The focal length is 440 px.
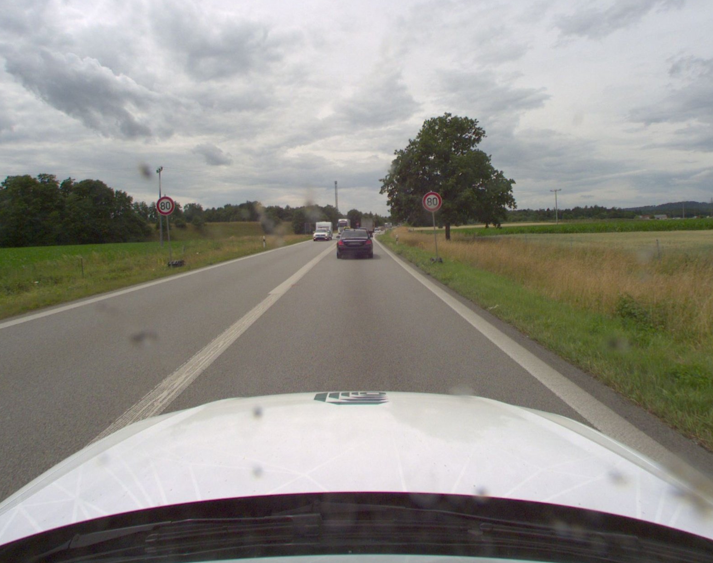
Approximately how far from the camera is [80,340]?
6.28 metres

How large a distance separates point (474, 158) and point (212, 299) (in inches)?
1208

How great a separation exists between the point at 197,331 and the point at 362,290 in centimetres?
479

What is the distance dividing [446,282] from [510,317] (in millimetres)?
4984

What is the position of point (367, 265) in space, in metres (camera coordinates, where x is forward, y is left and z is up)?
(17.79, -0.41, 0.66)

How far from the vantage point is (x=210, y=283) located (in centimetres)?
1269

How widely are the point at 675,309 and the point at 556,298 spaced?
3363 mm

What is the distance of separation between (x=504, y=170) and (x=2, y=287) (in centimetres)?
3861

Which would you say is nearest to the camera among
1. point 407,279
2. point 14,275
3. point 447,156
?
point 407,279

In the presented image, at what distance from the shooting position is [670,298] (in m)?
7.24

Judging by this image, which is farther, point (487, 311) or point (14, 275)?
point (14, 275)

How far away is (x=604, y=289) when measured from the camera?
9.10 meters

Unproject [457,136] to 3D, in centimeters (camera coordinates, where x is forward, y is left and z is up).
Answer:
(3742, -887, 1257)

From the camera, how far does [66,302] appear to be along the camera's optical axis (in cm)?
958

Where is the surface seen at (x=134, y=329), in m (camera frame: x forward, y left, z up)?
(6.94, 3.47, -0.73)

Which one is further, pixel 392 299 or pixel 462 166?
pixel 462 166

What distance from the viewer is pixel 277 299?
9610 millimetres

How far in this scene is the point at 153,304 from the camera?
9148 mm

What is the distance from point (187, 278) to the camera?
14146mm

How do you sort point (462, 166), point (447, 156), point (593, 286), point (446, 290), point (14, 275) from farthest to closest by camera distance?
point (447, 156) → point (462, 166) → point (14, 275) → point (446, 290) → point (593, 286)

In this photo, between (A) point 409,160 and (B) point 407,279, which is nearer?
(B) point 407,279

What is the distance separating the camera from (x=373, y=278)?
13381 millimetres

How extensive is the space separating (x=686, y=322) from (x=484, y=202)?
30831 mm
